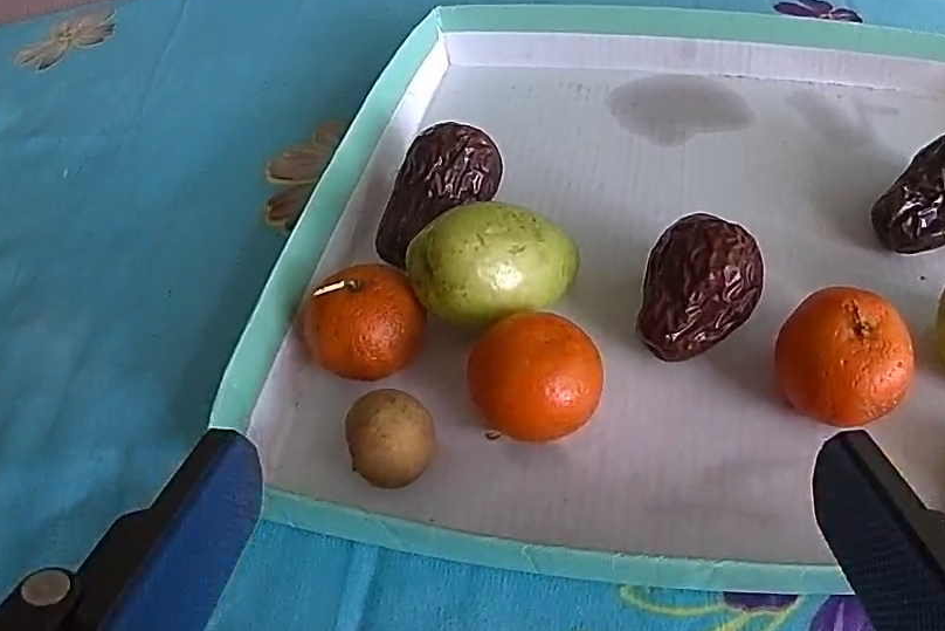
> Horizontally in the photo, is the path from the orange near (532, 371) to the wrinkled dark brown date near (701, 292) to the right or to the left?
Right
> What is the depth of the wrinkled dark brown date relative to the tray near (623, 123), as seen from the camera: closer or farther?
Closer
> The orange near (532, 371) stays put while the tray near (623, 123) is moved to it. Is that move closer to the camera or farther from the camera?
Closer
> Does the orange near (532, 371) have a width below 2 centimeters? Return a boolean.
False
